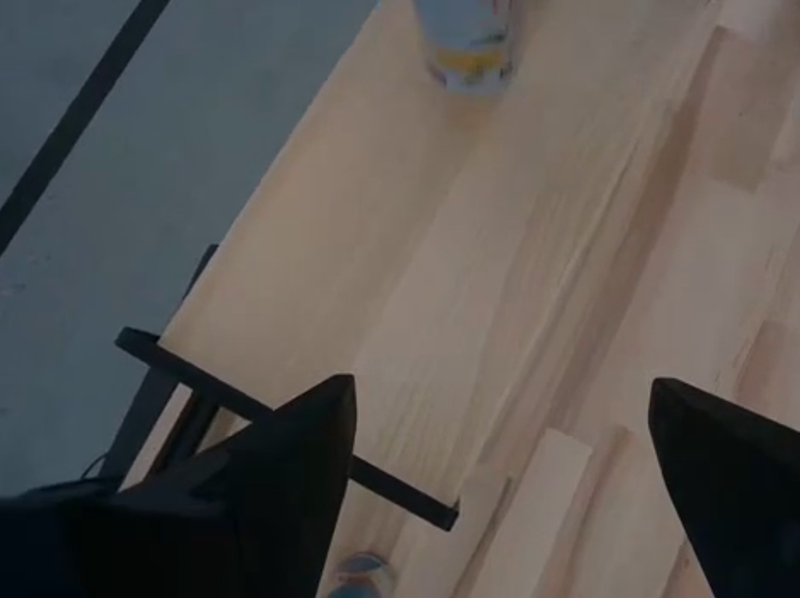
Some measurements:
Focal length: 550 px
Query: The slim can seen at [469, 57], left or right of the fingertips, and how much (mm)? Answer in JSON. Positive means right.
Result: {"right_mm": -10}
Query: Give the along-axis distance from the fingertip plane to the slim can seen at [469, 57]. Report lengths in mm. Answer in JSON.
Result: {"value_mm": 248}
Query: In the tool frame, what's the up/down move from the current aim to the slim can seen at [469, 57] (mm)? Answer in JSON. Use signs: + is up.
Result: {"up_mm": 85}
